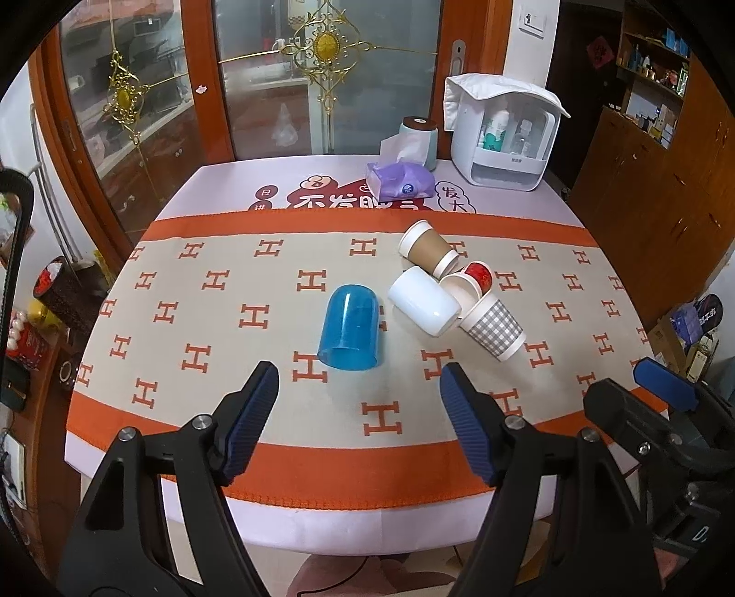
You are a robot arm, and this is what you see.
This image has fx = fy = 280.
Where in the image can you see a purple tissue pack? (Use 'N/A' if it's out of view.) -> 401,182
Give a pixel on a white storage box, and its distance along the optical axis in cm. (Use 'N/A' if it's out of view.) -> 506,138, 60 centimetres
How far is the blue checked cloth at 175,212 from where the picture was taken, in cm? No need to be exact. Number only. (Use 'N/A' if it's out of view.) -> N/A
Point to a brown paper cup. (Use 'N/A' if it's out of view.) -> 428,254
